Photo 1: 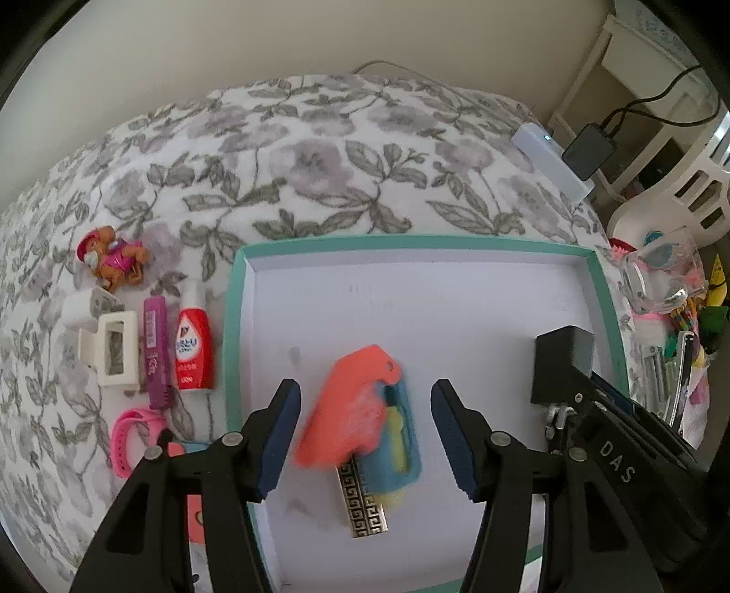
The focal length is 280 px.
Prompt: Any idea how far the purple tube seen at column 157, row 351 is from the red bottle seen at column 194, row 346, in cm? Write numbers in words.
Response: four centimetres

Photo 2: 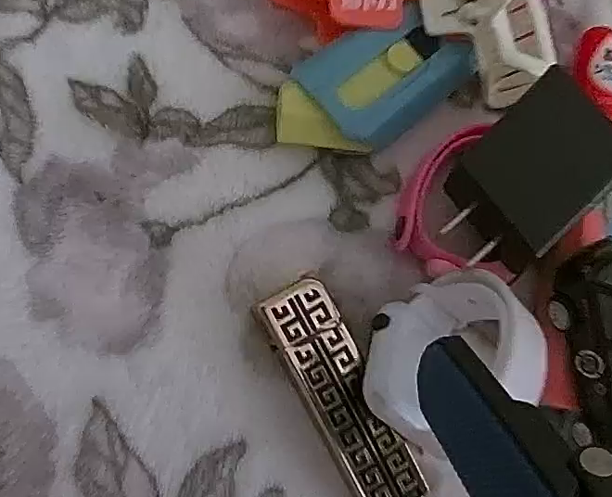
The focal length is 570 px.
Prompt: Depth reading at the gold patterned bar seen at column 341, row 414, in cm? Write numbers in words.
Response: sixteen centimetres

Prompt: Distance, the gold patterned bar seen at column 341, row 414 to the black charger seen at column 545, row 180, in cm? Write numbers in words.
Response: nine centimetres

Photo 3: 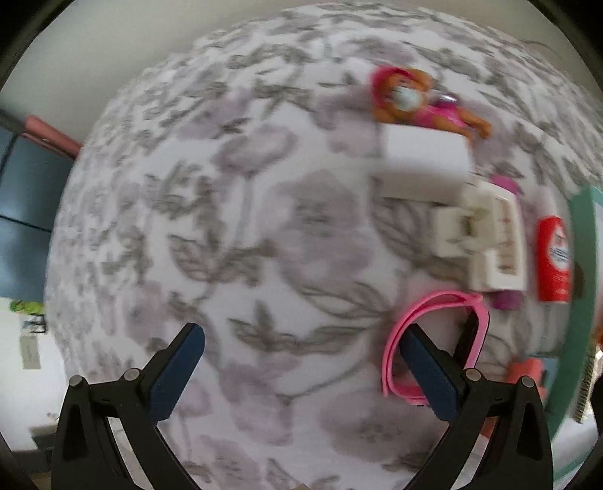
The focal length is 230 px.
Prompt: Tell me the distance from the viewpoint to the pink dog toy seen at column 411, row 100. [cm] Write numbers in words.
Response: ten centimetres

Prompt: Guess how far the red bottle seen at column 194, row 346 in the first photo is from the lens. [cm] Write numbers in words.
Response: fifteen centimetres

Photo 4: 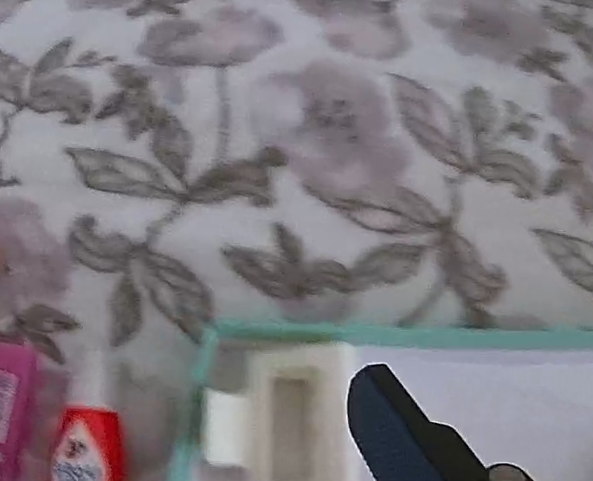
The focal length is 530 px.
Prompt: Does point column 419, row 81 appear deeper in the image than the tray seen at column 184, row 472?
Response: yes

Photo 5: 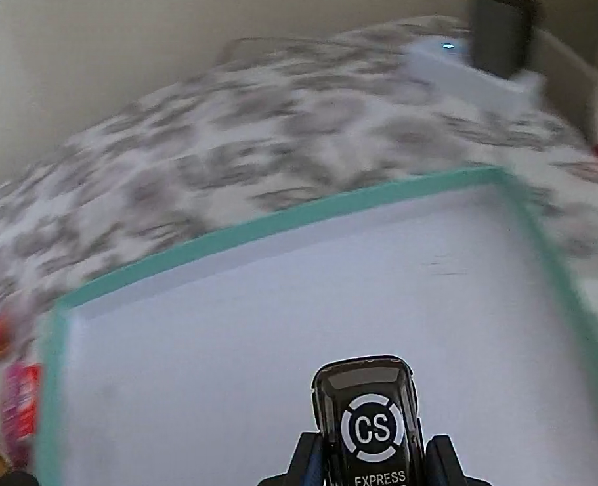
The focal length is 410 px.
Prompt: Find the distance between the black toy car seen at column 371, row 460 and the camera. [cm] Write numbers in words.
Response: ten centimetres

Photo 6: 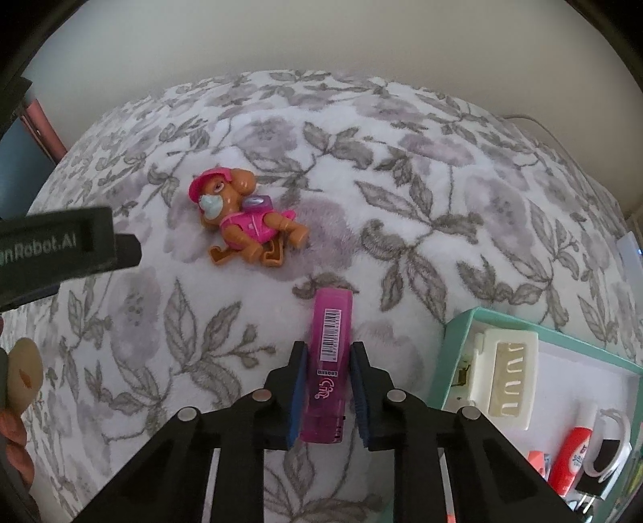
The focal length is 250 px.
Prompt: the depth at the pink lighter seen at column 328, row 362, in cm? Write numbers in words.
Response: eleven centimetres

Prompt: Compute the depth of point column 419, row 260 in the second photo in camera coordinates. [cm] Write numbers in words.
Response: nineteen centimetres

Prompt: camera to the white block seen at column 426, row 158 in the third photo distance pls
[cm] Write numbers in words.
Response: eight centimetres

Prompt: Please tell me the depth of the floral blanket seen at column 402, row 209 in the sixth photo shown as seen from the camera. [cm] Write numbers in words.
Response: sixteen centimetres

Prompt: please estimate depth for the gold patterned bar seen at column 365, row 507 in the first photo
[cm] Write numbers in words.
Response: thirteen centimetres

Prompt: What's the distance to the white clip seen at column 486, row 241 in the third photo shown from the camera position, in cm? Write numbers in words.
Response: seven centimetres

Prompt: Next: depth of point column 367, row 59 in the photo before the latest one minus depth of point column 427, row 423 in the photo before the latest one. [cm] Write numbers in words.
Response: twenty-two centimetres

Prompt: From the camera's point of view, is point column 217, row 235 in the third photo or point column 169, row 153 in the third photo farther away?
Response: point column 169, row 153 in the third photo

